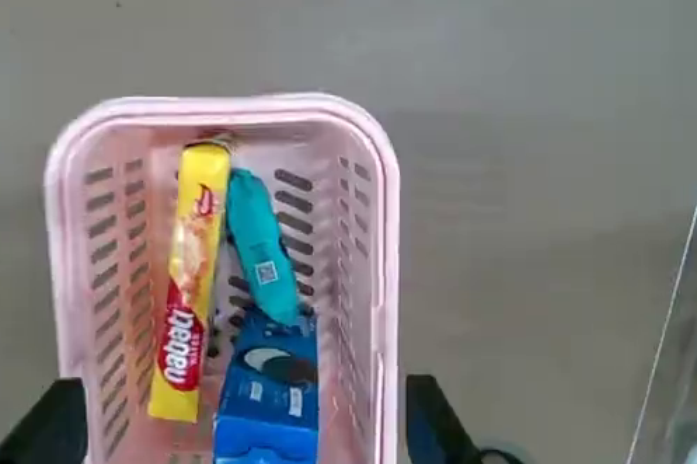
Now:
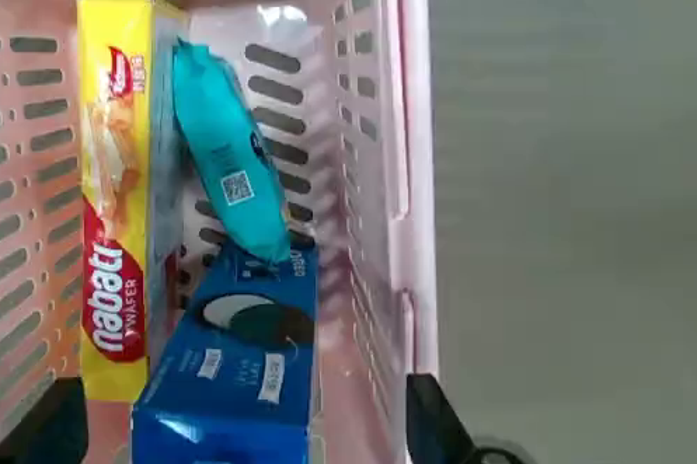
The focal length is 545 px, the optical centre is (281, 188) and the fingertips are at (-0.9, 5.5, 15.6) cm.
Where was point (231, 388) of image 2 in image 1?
[271, 407]
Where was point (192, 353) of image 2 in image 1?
[244, 385]
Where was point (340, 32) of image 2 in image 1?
[343, 174]
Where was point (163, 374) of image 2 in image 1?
[228, 397]
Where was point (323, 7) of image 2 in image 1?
[330, 150]
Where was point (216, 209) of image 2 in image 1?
[250, 286]
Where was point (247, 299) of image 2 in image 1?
[272, 351]
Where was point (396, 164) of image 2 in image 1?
[378, 274]
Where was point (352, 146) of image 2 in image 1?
[347, 250]
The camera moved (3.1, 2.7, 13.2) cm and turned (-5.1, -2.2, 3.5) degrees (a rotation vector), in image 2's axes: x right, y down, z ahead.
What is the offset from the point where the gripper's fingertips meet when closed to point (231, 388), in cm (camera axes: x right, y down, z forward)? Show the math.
Same point in image 1: (271, 407)
Lens distortion: small
Corrected for the turn = (271, 407) rotated by (5.1, 2.2, -3.5) degrees = (303, 352)
Shift in x = 303 - 231 = 72 px
Pixels from centre = 303 - 281 = 22 px
Depth = (focal length * move right - pixels from centre * move ahead) / shift = (545 * 3.1 - 22 * 13.2) / 72 = (1689.5 - 290.4) / 72 = 1399.1 / 72 = 19.4 cm
Right of the camera = (x - centre x) * depth / focal length = (231 - 281) * 19.4 / 545 = -1.8 cm
Down from the camera = (y - centre y) * depth / focal length = (388 - 188) * 19.4 / 545 = 7.1 cm
Offset = (right, down, depth) - fingertips = (-1.8, 7.1, 19.4) - (-0.9, 5.5, 15.6) = (-0.9, 1.6, 3.8) cm
Is that point where the fingertips would close? no
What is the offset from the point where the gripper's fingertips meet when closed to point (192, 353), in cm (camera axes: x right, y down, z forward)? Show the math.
Same point in image 1: (244, 385)
Lens distortion: small
Corrected for the turn = (244, 385) rotated by (5.1, 2.2, -3.5) degrees = (276, 333)
Shift in x = 276 - 192 = 84 px
Pixels from centre = 276 - 281 = -5 px
Depth = (focal length * move right - pixels from centre * move ahead) / shift = (545 * 3.1 - (-5) * 13.2) / 84 = (1689.5 - (-66)) / 84 = 1755.5 / 84 = 20.9 cm
Right of the camera = (x - centre x) * depth / focal length = (192 - 281) * 20.9 / 545 = -3.4 cm
Down from the camera = (y - centre y) * depth / focal length = (353 - 188) * 20.9 / 545 = 6.3 cm
Offset = (right, down, depth) - fingertips = (-3.4, 6.3, 20.9) - (-0.9, 5.5, 15.6) = (-2.5, 0.8, 5.3) cm
Is that point where the fingertips would close? no
